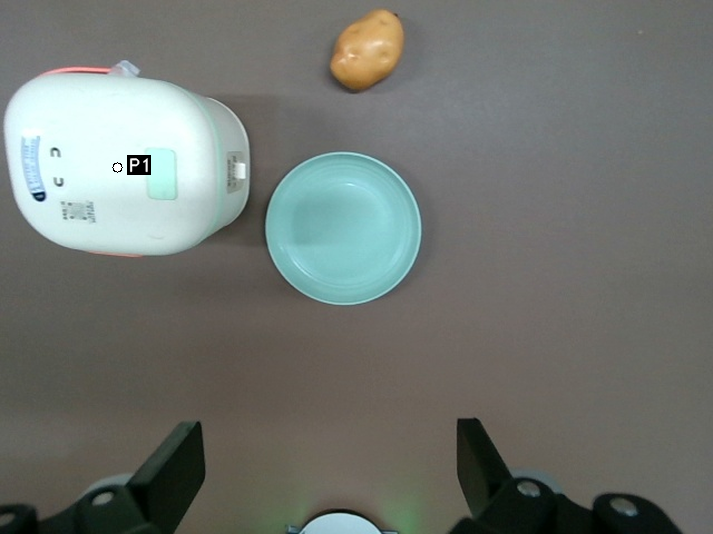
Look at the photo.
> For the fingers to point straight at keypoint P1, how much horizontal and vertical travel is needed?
0.205 m to the left and 0.112 m up
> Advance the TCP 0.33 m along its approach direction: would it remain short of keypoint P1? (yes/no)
no
